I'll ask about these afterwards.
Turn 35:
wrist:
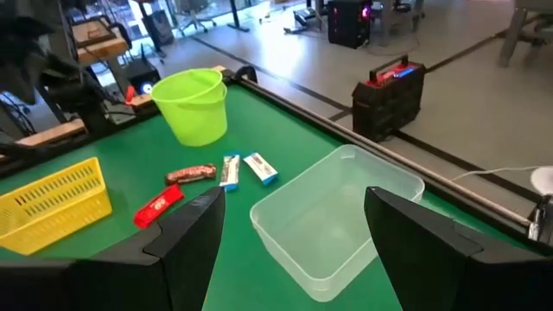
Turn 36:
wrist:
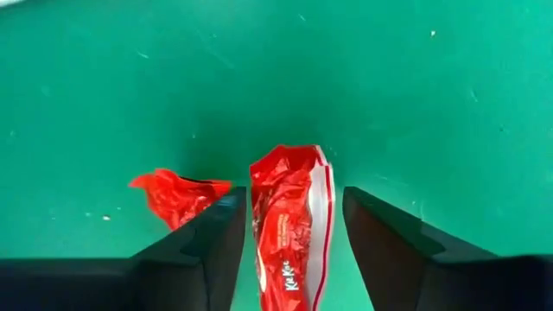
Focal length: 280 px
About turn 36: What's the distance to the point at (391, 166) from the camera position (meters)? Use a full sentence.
Along the camera's viewing axis, the point at (391, 166) is 0.12 m out.
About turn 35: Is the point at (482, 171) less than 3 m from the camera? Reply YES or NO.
YES
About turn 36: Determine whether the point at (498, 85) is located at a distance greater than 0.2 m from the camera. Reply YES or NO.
NO
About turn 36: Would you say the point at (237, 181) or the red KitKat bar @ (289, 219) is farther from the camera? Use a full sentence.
Comparing the red KitKat bar @ (289, 219) and the point at (237, 181), the more distant object is the point at (237, 181).
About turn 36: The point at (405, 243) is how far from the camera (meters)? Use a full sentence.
From the lens, the point at (405, 243) is about 0.07 m away.
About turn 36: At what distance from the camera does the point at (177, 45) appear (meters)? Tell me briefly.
The point at (177, 45) is at a depth of 0.11 m.
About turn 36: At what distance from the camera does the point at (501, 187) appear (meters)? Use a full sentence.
Along the camera's viewing axis, the point at (501, 187) is 0.12 m out.
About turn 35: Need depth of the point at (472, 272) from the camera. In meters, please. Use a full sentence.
The camera is separated from the point at (472, 272) by 0.06 m.
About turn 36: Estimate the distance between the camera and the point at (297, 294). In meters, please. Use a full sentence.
The camera is separated from the point at (297, 294) by 0.10 m.
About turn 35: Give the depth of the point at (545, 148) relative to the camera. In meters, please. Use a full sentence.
The distance from the camera to the point at (545, 148) is 1.36 m.
